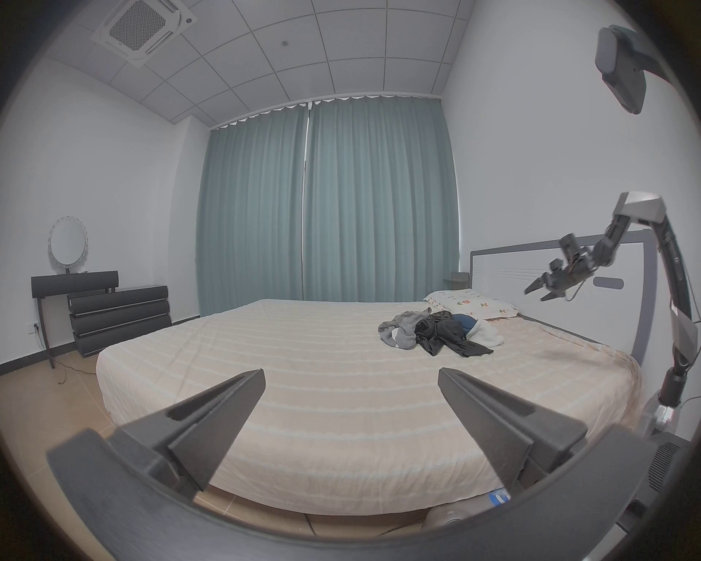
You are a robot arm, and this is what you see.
[request] Depth estimate for the point at x=215, y=133, please. Use m.
[reply] 2.02 m
[request] Depth estimate for the point at x=313, y=209, please. Use m.
[reply] 1.95 m
[request] Depth estimate for the point at x=365, y=429, please. Use m.
[reply] 0.31 m
[request] Depth estimate for the point at x=369, y=285, please. Use m.
[reply] 1.95 m
[request] Depth estimate for the point at x=195, y=255, please. Use m.
[reply] 2.14 m
[request] Depth estimate for the point at x=515, y=228, please. Use m.
[reply] 0.95 m
[request] dist the point at x=313, y=209 to the point at x=515, y=228 in m?
[reply] 1.82 m
